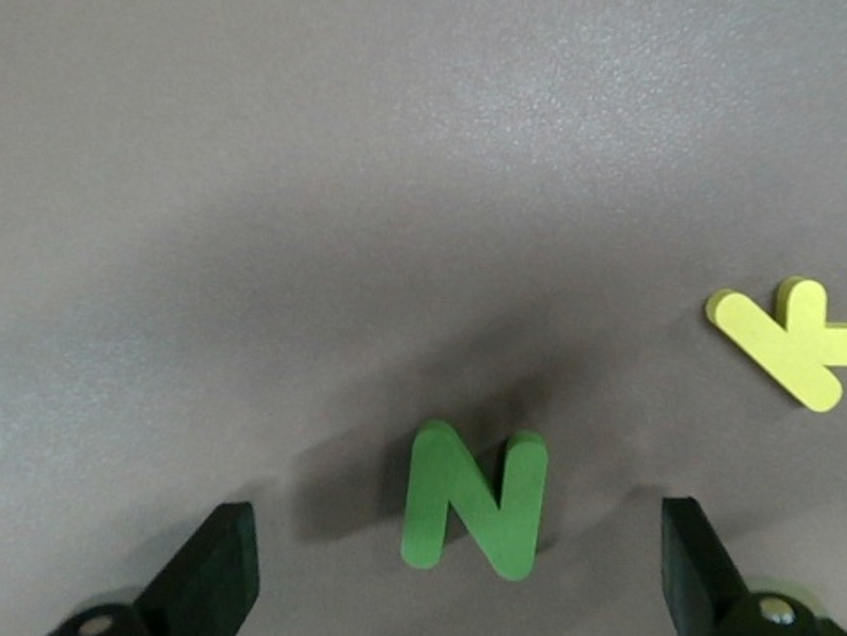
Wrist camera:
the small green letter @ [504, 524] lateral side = right
